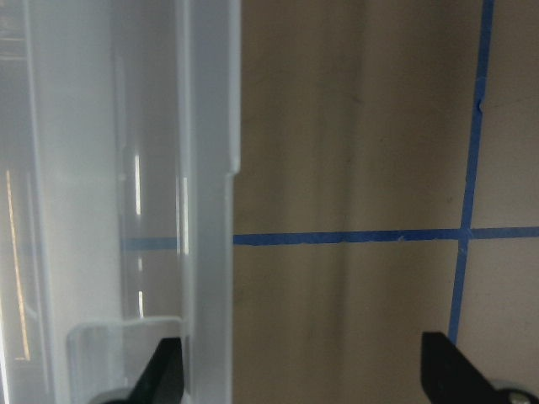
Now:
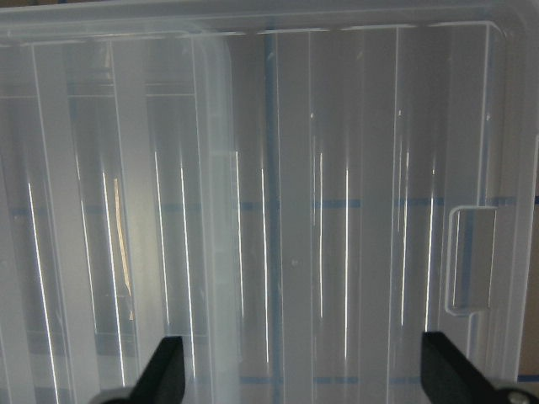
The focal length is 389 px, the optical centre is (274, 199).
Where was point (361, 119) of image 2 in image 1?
[331, 117]
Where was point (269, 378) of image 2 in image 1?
out of view
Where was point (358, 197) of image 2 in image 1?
[323, 229]
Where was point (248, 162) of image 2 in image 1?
[159, 175]
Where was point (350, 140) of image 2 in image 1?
[314, 147]
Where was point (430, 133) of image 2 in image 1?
[422, 141]
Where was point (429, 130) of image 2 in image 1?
[421, 137]
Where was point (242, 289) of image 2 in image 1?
hidden
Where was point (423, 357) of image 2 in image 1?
on the gripper
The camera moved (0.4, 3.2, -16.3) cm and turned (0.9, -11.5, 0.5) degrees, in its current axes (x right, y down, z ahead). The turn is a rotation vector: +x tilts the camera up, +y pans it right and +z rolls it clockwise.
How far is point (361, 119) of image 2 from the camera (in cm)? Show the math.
Match in image 1: (331, 117)
Lens distortion: small
Without the rotation = (331, 117) rotated by (-0.9, 11.5, -0.5) degrees = (413, 118)
Parallax in x = 413 - 361 = 52 px
Pixels from centre = 413 - 274 = 139 px
Depth = (focal length * move right - pixels from centre * move ahead) / parallax = (389 * 0.4 - 139 * (-16.3)) / 52 = (155.6 - (-2265.7)) / 52 = 2421.3 / 52 = 46.6 cm
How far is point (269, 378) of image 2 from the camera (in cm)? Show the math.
Match in image 1: out of view, so can't triangulate
Depth by eye ≈ 52.6 cm
